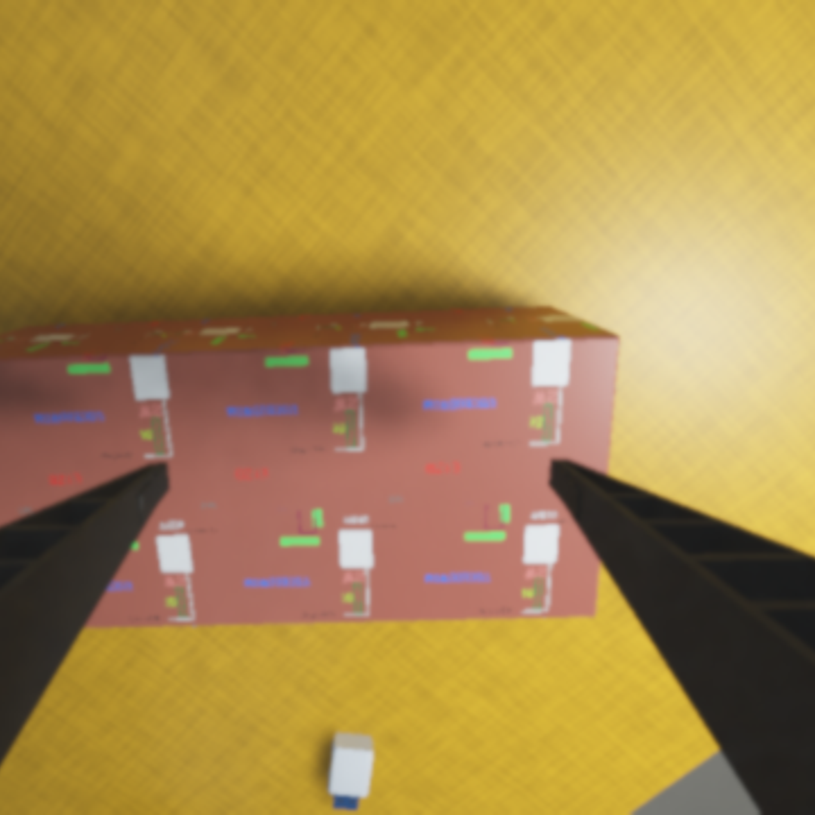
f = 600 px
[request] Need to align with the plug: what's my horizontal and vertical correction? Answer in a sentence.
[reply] Go 3 mm to the left and 182 mm down.
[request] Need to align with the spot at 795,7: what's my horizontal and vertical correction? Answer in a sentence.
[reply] Go 141 mm to the right and 124 mm up.
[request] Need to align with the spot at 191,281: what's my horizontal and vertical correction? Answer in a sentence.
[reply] Go 62 mm to the left and 37 mm up.
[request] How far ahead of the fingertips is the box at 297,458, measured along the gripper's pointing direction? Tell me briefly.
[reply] 33 mm more.
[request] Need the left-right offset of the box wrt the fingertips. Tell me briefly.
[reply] Looks like 17 mm to the left.
